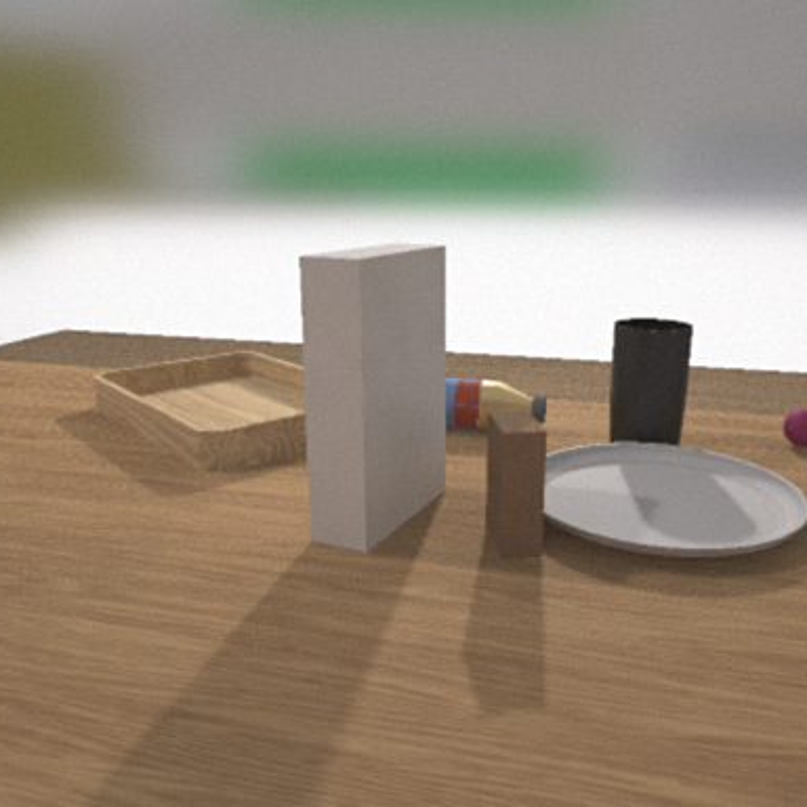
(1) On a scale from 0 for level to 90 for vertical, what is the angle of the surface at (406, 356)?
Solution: roughly 90 deg
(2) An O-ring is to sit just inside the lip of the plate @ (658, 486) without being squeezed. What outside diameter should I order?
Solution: roughly 8.8 inches
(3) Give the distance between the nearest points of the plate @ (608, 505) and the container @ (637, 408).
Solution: roughly 0.5 inches
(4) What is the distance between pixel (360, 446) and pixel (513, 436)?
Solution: roughly 4.3 inches
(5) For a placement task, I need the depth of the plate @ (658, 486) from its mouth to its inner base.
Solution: roughly 0.6 inches
